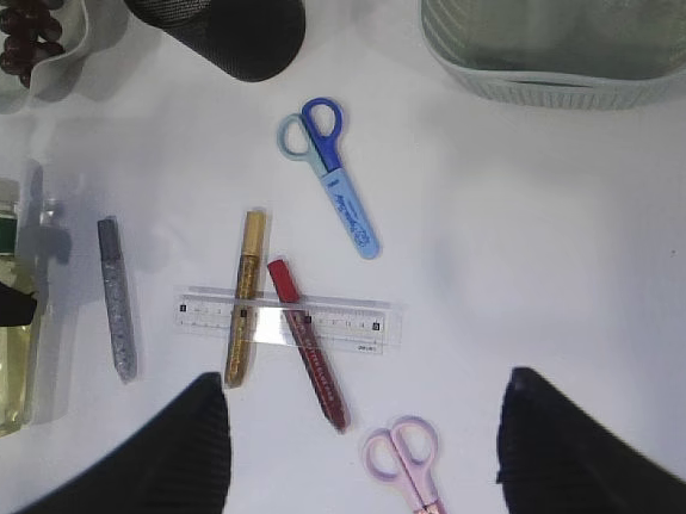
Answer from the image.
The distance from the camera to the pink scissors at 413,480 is 39 centimeters.
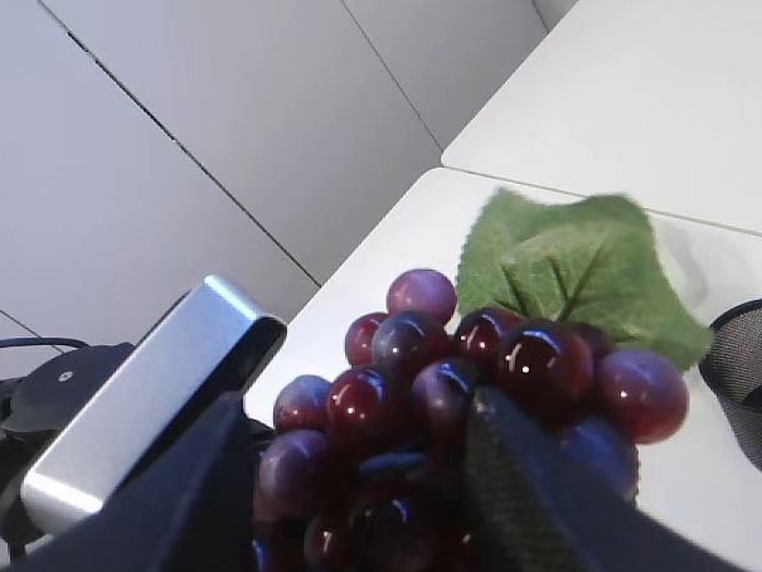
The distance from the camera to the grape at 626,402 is 12 centimeters.
